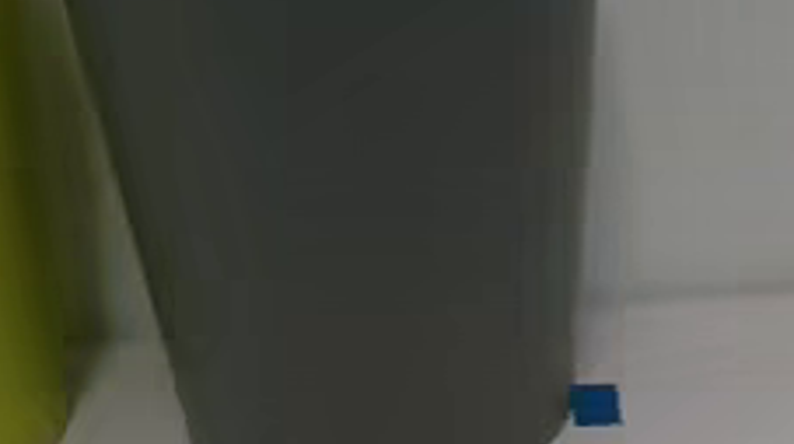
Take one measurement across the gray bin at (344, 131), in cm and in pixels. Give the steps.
Physical size ≈ 16.4 cm
Edge pixels: (120, 180), (586, 130)
Apparent size = √((586 - 120)² + (180 - 130)²) = 469 px
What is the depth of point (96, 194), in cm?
63.2
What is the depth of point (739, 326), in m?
0.626
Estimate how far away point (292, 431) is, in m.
0.494
